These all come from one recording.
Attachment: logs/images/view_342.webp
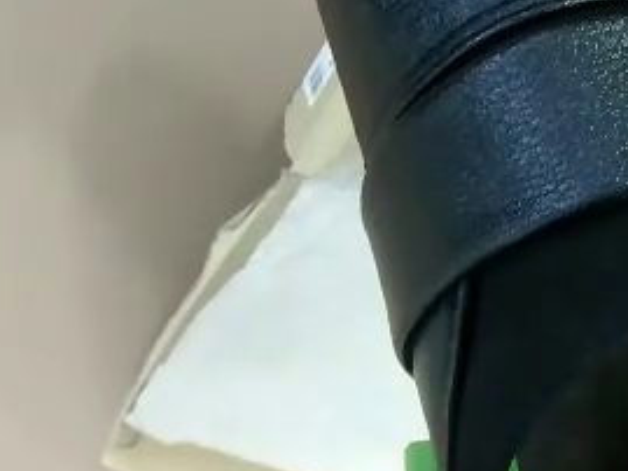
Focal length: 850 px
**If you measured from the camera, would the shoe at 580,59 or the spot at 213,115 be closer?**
the shoe at 580,59

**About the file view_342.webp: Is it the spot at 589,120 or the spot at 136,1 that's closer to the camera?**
the spot at 589,120

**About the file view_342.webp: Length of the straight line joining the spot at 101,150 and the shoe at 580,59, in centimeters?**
about 33.3 cm

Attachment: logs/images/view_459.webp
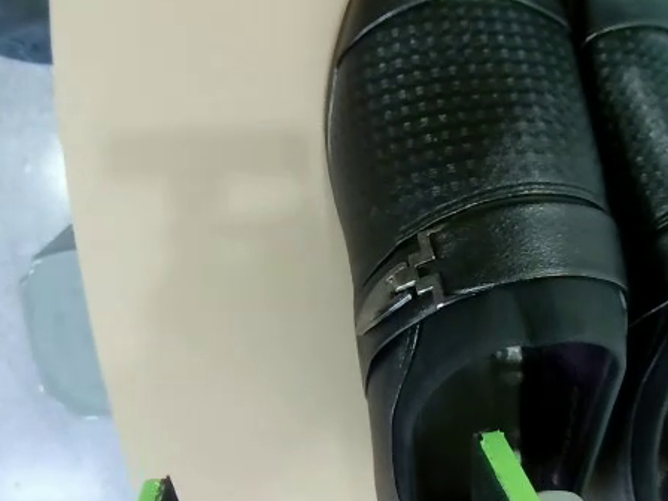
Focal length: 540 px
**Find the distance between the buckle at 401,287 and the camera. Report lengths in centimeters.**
about 15.2 cm

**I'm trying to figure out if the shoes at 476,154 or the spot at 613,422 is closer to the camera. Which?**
the shoes at 476,154

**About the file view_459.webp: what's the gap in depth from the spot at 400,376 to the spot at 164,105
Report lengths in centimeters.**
about 5.3 cm

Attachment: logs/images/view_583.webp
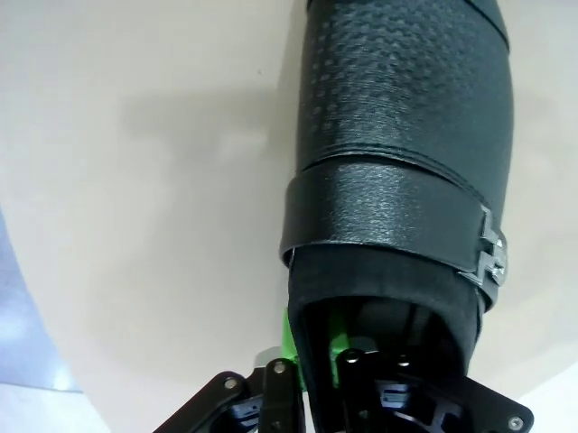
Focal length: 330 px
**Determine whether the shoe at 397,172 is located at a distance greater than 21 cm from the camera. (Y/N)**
N

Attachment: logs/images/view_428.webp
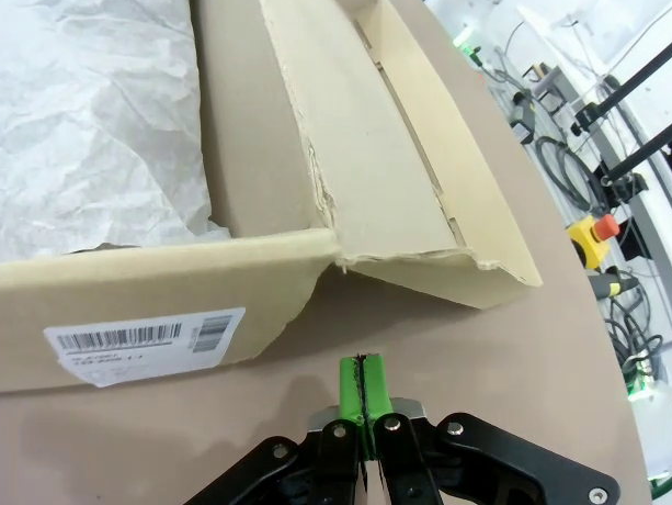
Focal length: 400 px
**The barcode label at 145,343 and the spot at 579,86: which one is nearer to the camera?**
the barcode label at 145,343

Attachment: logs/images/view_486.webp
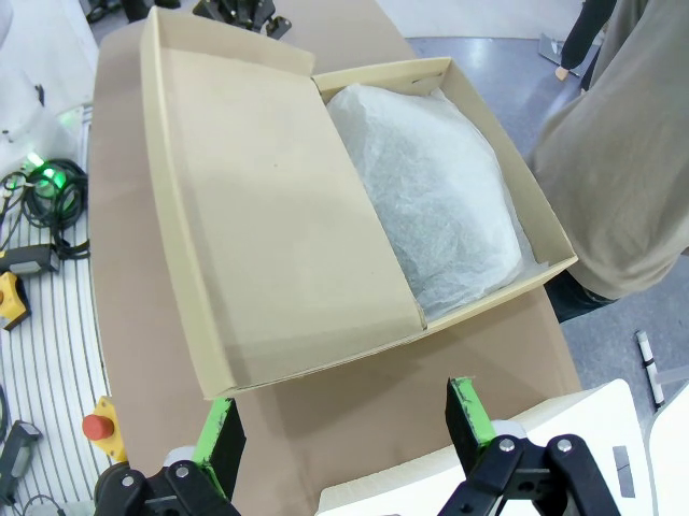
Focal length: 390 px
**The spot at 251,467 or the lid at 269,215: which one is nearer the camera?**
the lid at 269,215

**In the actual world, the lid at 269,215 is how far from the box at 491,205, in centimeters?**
about 25.6 cm

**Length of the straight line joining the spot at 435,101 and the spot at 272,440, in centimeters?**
about 48.8 cm

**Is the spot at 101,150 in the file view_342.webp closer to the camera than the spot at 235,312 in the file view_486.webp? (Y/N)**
N

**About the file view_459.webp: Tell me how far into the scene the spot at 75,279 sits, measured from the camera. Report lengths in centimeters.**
about 70.5 cm

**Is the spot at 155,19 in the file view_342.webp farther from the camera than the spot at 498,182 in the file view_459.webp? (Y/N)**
Y

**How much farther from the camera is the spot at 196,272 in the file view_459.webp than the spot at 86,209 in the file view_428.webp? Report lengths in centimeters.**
13.8 cm

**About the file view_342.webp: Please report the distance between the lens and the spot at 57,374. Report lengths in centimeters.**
about 44.4 cm

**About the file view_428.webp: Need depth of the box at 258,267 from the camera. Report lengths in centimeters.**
about 7.9 cm

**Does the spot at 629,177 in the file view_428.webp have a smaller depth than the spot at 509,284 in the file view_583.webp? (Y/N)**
N

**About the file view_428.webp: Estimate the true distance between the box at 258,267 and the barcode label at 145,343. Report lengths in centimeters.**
about 4.2 cm

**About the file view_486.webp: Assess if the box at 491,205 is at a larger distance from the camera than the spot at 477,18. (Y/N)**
N

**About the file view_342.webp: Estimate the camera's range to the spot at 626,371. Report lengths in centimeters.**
about 12.9 cm

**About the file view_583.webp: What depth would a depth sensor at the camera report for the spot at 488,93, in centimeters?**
about 10.4 cm

